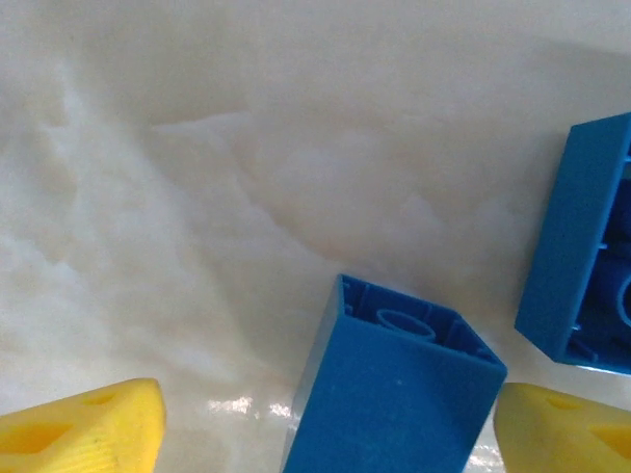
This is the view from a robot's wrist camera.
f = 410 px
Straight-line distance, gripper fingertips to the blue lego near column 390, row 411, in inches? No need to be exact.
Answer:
1
